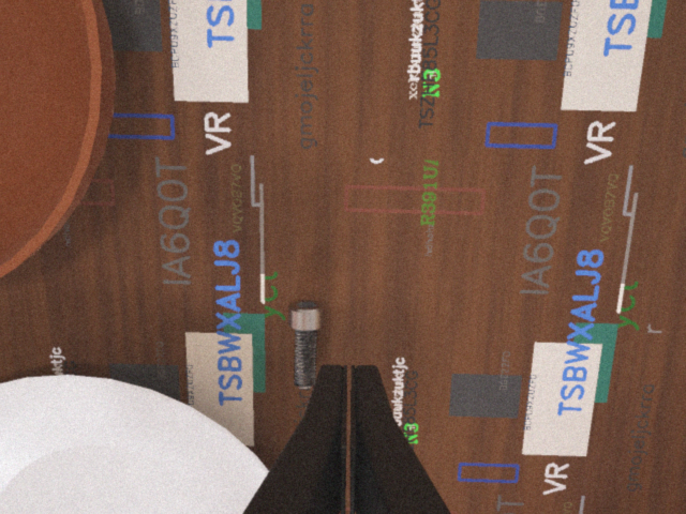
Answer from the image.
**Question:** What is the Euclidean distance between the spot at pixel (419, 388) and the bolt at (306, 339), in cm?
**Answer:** 5.9 cm

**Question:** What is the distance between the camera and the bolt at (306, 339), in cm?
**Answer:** 22.3 cm

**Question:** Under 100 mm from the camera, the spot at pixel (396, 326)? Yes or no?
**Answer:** no

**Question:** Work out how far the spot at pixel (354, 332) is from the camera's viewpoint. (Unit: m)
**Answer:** 0.235 m

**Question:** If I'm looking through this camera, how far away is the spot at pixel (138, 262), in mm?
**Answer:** 229 mm

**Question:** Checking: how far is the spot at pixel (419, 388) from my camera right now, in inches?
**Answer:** 9.5 in

